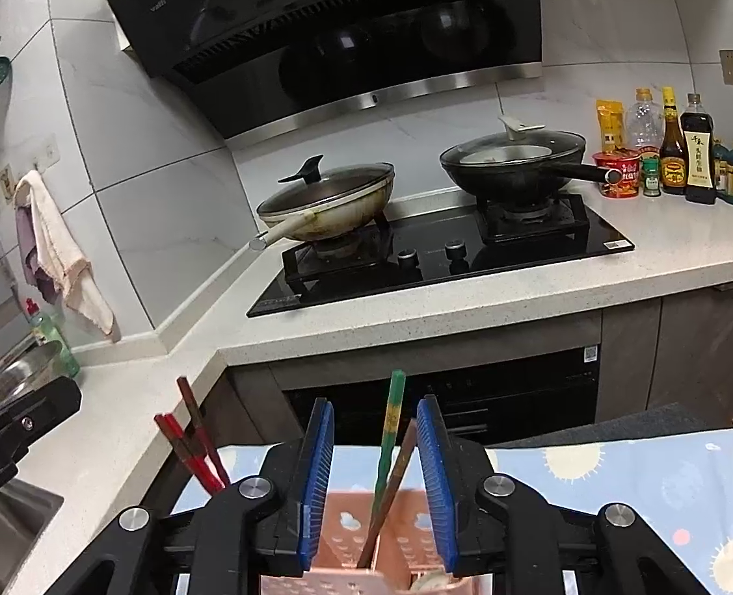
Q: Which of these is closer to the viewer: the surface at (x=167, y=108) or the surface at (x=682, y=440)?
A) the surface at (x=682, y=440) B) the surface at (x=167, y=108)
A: A) the surface at (x=682, y=440)
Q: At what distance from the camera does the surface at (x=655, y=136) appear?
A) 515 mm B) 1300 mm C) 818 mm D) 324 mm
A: C) 818 mm
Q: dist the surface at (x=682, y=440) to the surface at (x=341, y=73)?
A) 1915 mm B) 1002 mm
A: B) 1002 mm
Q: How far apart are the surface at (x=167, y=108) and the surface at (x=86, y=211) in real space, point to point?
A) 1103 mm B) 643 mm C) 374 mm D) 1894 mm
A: C) 374 mm
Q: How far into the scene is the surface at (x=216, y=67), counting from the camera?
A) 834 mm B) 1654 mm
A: A) 834 mm
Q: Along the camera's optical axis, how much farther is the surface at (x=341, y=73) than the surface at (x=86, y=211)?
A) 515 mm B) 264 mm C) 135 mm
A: B) 264 mm
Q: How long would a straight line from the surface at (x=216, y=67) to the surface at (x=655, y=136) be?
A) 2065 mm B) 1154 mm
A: B) 1154 mm
